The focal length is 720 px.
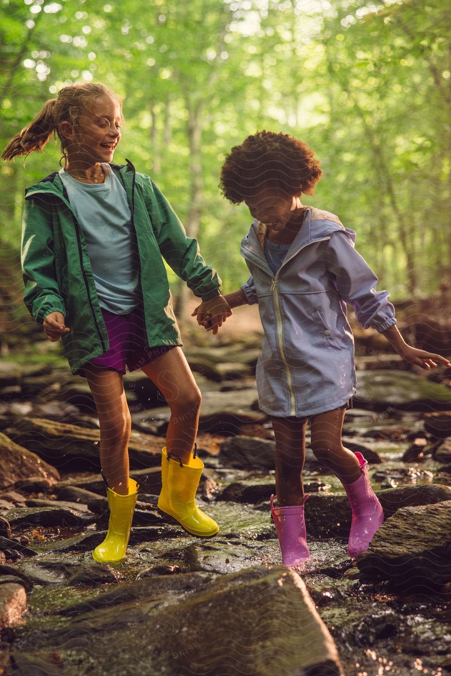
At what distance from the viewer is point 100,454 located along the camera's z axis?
2519 mm

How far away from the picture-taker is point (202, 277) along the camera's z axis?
266 cm

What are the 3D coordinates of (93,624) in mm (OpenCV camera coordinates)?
(-359, 781, 1955)

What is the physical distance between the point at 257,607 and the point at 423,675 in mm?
415

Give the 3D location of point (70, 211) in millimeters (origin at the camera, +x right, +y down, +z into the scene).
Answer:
(-540, -438, 2479)

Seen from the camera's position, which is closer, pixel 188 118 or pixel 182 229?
pixel 182 229

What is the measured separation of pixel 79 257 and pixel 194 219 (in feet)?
42.2

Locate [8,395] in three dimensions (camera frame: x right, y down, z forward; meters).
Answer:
(-1.88, 0.49, 6.16)

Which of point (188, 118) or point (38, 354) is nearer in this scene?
point (38, 354)

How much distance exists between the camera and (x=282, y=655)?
5.35 feet

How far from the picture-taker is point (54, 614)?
206 centimetres

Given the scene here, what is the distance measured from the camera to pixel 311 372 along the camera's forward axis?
7.83 feet

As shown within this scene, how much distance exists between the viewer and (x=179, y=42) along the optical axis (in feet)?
45.9

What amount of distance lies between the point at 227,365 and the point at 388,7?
3.50m

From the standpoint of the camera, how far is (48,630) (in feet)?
6.36

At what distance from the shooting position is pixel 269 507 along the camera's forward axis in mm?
3234

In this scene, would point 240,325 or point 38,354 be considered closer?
point 38,354

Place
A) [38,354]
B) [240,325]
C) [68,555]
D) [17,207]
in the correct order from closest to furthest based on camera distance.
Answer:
[68,555], [38,354], [17,207], [240,325]

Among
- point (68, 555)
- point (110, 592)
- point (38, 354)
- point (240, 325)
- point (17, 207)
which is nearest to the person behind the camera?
point (110, 592)

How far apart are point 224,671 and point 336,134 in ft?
40.5

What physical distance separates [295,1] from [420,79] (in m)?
2.54

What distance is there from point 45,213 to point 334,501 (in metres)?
1.57

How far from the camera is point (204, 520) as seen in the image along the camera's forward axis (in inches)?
108
